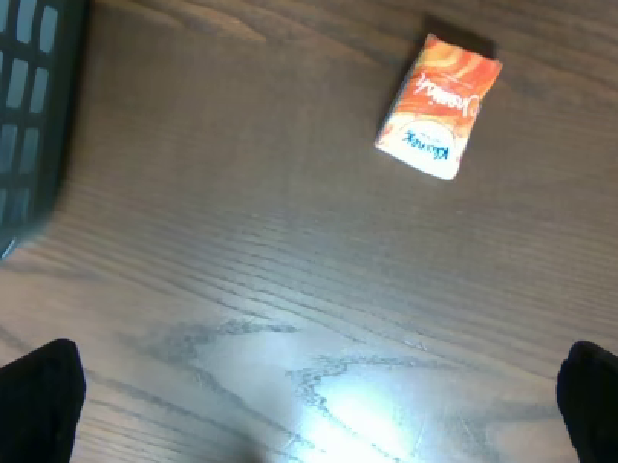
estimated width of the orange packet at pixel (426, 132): 0.04m
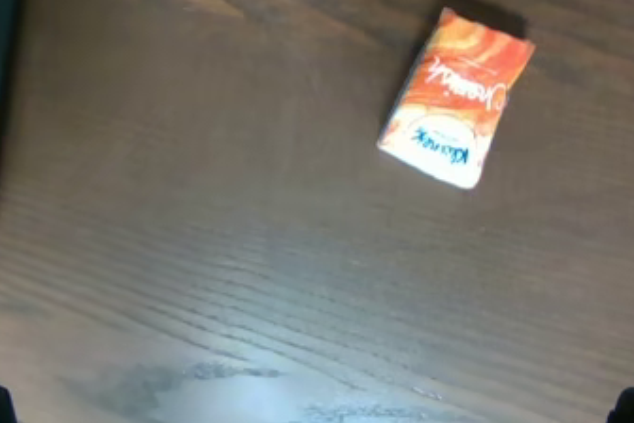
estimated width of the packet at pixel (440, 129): 0.05m
